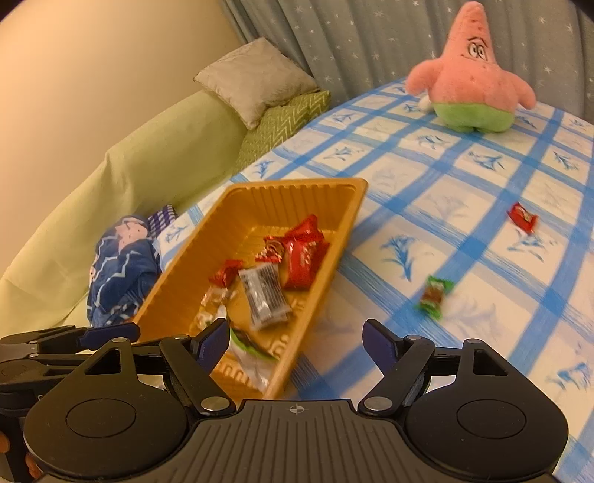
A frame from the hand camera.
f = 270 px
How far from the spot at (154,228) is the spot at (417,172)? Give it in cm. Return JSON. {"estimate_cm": 102.4}
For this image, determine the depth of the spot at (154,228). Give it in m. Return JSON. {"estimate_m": 1.046}
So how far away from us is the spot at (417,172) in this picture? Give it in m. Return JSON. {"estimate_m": 0.373}
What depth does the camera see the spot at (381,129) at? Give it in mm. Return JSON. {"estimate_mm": 484}
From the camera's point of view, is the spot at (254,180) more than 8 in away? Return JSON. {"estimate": true}
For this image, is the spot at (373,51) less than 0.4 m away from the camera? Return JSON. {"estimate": false}
